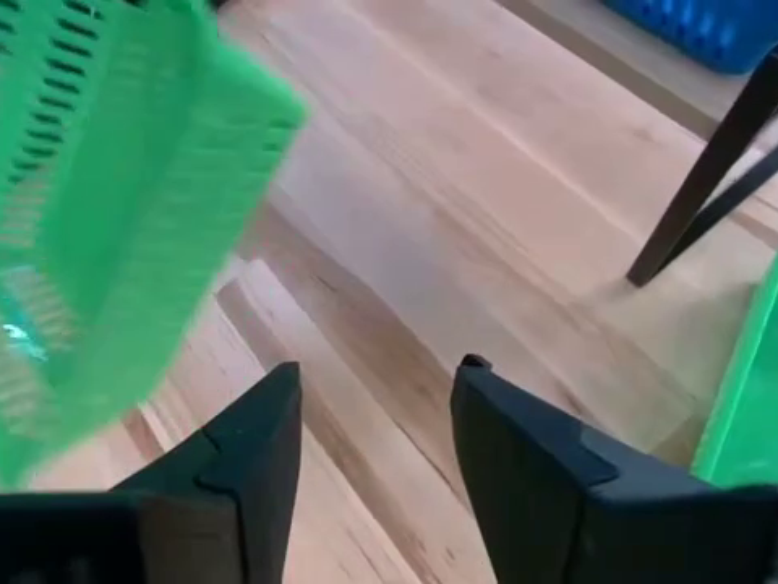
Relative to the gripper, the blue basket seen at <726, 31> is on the right.
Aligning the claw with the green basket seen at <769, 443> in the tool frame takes 8.3in to the right and 4.3in down.
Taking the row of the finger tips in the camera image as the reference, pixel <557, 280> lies above it.
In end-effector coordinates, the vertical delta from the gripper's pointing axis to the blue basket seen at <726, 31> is 3.0in up.
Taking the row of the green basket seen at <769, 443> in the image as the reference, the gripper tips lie above it.
